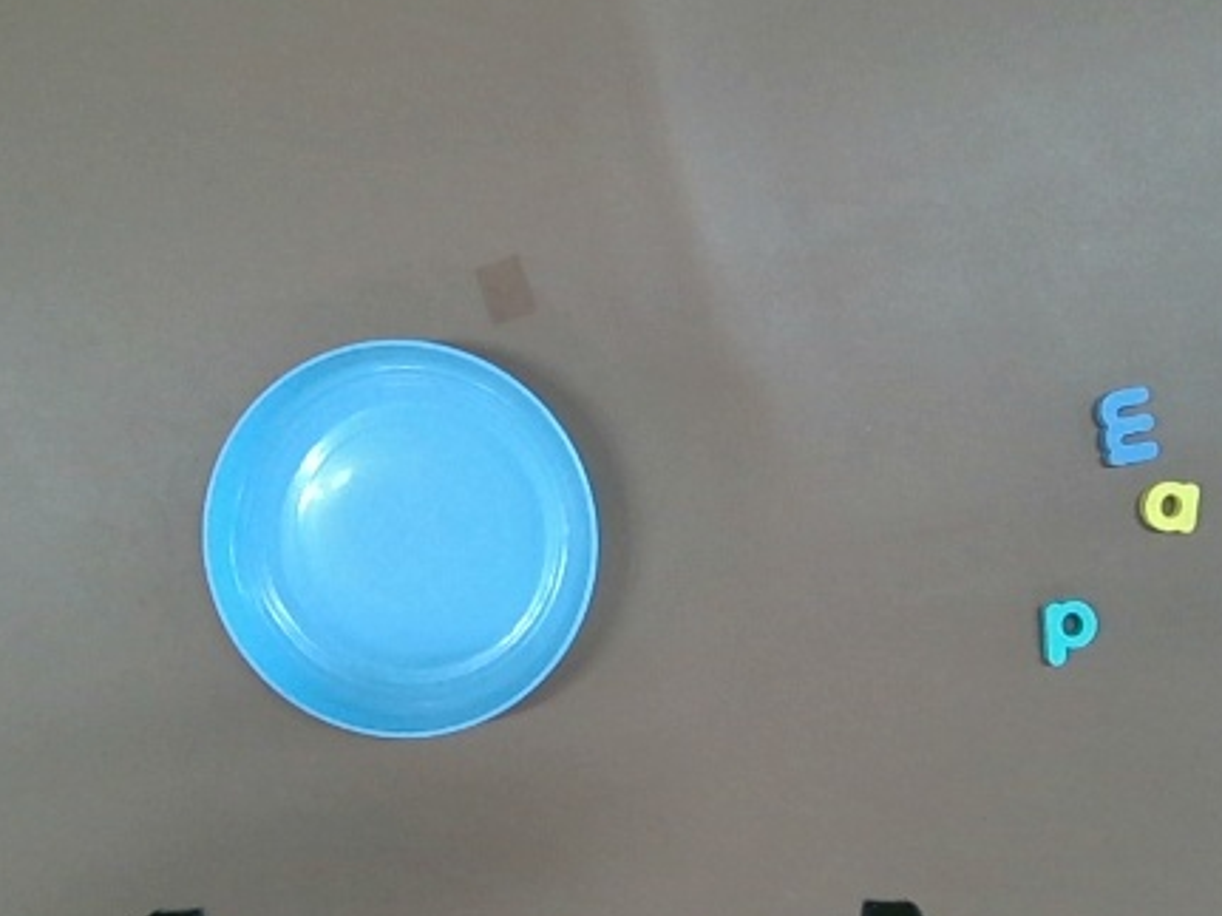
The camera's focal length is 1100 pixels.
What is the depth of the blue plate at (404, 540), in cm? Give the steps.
True size ≈ 19.8 cm
Edge pixels: (401, 341), (401, 735)
Apparent size = 735 - 341 = 394 px
Distance = focal length * true size / apparent size = 1100 * 19.8 / 394 = 55.3 cm
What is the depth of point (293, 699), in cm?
55.5
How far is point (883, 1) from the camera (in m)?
0.532
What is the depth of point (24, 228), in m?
0.568
